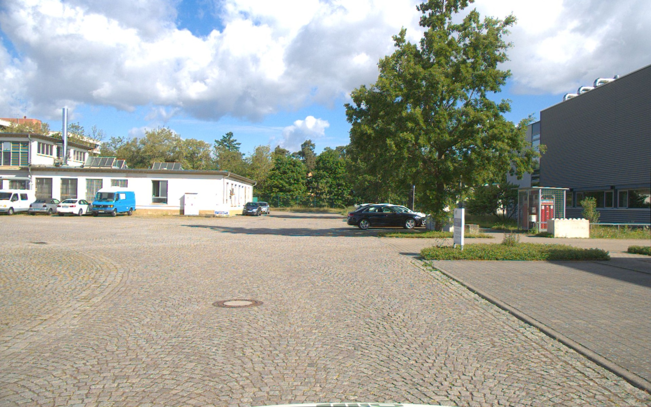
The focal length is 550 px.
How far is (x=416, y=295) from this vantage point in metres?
9.37

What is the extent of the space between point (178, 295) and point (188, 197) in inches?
1777

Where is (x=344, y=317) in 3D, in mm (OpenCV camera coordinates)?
(191, 1539, 7536)

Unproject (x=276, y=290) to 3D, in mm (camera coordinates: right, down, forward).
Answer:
(-991, 1554, 9901)

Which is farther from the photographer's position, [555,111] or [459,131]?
[555,111]

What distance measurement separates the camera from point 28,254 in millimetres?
16417

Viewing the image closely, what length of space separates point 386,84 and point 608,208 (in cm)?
1808

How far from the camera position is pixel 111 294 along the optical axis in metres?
9.44

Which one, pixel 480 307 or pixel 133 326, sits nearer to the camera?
pixel 133 326

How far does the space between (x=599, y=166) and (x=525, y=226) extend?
29.5 feet

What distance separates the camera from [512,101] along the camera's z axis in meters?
26.6

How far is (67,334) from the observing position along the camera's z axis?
657 centimetres

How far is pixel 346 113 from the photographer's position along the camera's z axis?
26166 mm

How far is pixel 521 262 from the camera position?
580 inches

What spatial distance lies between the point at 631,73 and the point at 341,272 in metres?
26.5

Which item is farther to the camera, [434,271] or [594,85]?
[594,85]

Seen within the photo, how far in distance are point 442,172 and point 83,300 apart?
65.7 ft

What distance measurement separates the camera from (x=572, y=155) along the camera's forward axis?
3853cm

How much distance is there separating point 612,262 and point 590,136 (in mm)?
24020

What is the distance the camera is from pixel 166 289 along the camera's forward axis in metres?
9.94

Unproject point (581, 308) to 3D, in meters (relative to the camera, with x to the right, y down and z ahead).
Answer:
(3.77, 1.55, 8.25)

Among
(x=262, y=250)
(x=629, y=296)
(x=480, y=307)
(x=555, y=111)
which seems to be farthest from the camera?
(x=555, y=111)

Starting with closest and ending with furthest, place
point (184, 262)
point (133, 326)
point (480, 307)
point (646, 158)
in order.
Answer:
point (133, 326)
point (480, 307)
point (184, 262)
point (646, 158)
